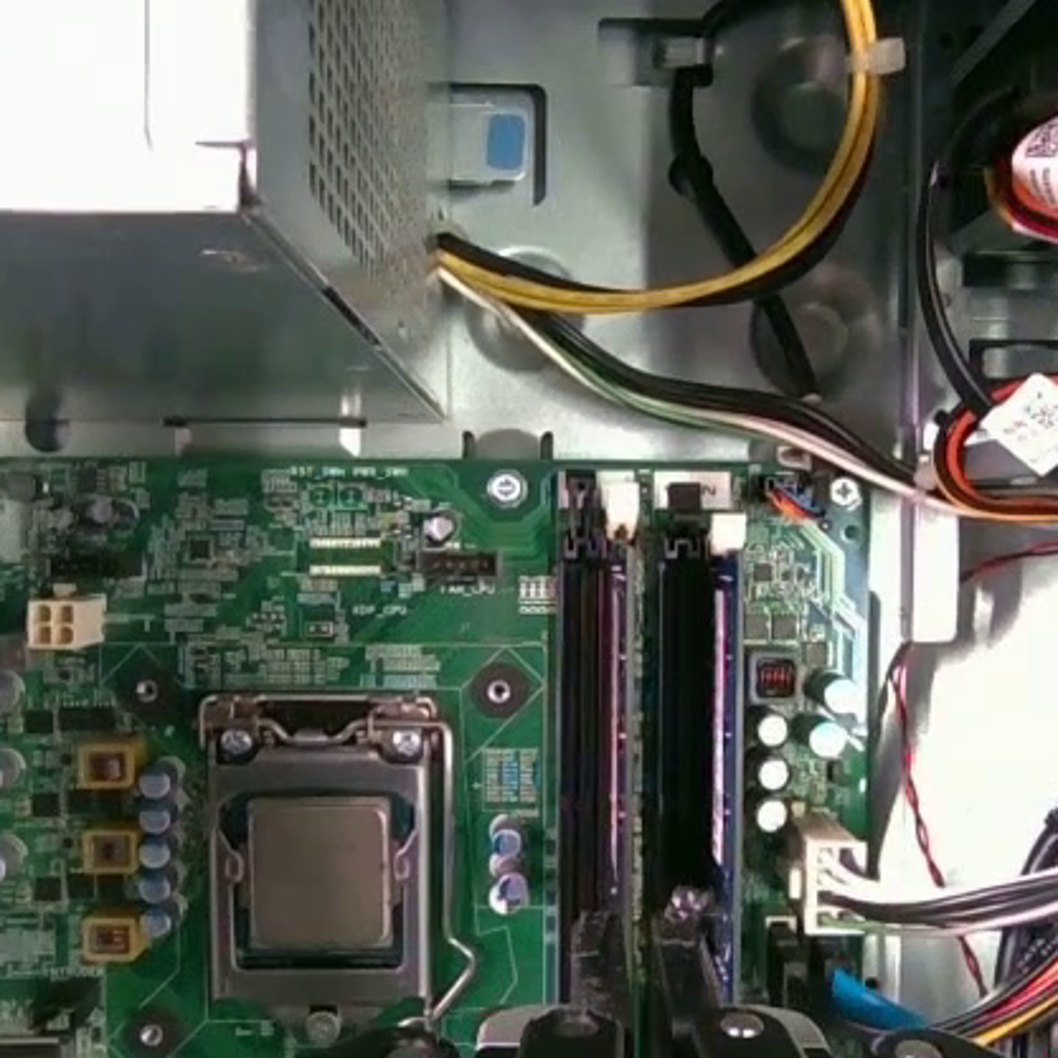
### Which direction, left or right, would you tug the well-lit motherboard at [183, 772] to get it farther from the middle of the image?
Left.

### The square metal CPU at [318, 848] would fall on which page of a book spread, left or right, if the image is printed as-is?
Left.

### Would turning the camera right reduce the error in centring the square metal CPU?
No.

